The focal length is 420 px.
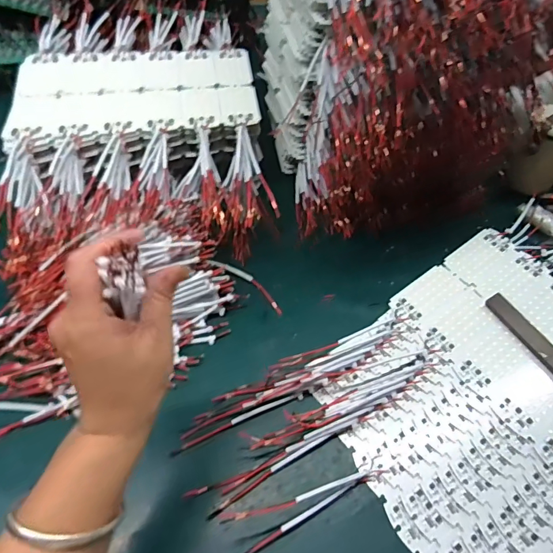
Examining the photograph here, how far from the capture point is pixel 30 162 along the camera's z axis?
0.543m

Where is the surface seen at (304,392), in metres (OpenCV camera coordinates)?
(0.034, 0.121, 0.457)

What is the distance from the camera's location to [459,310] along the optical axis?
18.09 inches

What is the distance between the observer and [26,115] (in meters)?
0.568

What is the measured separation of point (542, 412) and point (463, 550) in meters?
0.143

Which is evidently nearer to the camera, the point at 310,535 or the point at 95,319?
the point at 95,319

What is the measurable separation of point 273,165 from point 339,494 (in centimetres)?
48.1

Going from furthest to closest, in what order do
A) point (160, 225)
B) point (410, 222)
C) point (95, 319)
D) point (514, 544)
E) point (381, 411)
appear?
point (410, 222) > point (160, 225) > point (381, 411) > point (514, 544) > point (95, 319)

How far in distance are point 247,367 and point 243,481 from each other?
117mm

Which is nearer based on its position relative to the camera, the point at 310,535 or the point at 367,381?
the point at 310,535

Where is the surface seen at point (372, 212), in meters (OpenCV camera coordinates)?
(0.140, -0.091, 0.580)

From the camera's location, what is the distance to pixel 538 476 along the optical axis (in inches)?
14.18

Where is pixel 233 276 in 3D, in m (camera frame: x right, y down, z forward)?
(-0.048, -0.002, 0.545)

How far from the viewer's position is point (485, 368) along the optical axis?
16.39 inches

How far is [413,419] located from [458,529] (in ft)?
0.319

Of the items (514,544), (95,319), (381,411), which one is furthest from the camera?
(381,411)

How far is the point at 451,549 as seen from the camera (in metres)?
0.358

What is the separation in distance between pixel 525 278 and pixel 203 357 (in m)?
0.385

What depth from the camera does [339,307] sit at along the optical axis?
51.8cm

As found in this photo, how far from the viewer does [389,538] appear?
0.374 m

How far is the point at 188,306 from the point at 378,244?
26.3 centimetres

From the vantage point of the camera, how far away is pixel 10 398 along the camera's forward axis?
18.90 inches
